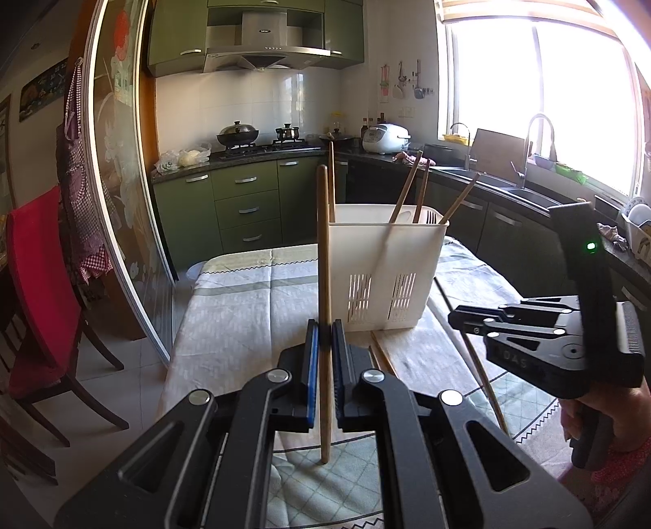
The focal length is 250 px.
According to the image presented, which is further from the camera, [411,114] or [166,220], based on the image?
[411,114]

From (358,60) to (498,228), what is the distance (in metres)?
1.880

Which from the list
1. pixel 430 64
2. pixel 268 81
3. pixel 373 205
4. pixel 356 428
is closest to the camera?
pixel 356 428

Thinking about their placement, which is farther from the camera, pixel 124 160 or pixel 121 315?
pixel 121 315

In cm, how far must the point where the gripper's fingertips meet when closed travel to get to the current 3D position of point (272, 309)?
25.7

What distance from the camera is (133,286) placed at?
0.722 meters

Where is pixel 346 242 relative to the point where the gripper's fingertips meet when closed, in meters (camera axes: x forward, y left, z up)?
(0.126, -0.024, 0.060)

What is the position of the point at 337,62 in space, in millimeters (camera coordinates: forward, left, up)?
(1702, -128, 1832)

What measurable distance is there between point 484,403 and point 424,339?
0.407 feet

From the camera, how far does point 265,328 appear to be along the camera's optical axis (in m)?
0.341

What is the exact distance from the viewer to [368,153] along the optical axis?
152.7cm

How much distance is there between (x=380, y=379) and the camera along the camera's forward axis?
0.075 m

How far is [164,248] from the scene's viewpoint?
1551 mm

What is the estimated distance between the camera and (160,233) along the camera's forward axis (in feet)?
4.906

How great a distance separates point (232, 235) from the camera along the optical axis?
173.8 cm

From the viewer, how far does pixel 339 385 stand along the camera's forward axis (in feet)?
0.261

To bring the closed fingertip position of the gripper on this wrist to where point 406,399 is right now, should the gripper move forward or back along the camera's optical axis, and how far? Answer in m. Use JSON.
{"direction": "back", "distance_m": 0.066}

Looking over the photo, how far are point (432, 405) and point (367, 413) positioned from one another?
0.90 inches

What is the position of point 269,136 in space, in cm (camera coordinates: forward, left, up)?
(198.3, 47.8, 115.7)

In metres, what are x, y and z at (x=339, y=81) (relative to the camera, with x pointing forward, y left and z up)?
(2.000, -0.162, 1.844)

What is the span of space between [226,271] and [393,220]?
349 mm

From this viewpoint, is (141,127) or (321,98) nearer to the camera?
(141,127)

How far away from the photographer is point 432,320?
0.344m

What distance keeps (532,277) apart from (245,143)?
191.7 centimetres

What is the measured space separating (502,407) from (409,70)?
2107 mm

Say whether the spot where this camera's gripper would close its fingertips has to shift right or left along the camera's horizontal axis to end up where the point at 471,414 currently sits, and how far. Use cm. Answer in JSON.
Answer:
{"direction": "right", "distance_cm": 4.4}

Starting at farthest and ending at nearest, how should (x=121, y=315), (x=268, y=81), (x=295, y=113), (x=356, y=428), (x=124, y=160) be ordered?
(x=295, y=113), (x=268, y=81), (x=121, y=315), (x=124, y=160), (x=356, y=428)
